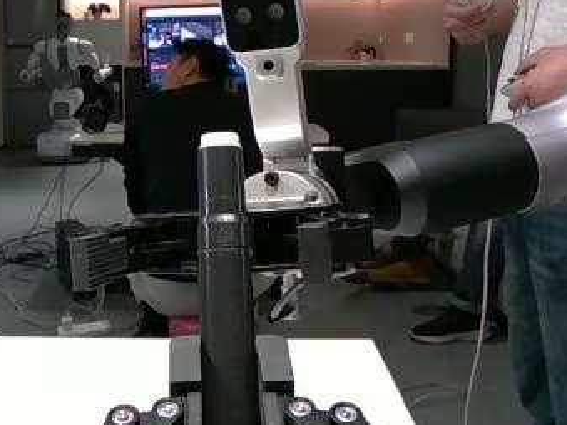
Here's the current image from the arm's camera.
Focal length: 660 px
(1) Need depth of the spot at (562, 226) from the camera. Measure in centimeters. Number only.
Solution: 98.7
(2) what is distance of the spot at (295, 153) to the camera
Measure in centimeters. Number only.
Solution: 37.0
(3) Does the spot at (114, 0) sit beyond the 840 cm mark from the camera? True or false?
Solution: False
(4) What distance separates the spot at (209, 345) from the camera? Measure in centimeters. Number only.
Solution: 17.0
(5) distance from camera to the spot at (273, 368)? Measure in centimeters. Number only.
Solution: 16.7
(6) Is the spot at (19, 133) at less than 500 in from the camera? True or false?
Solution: True
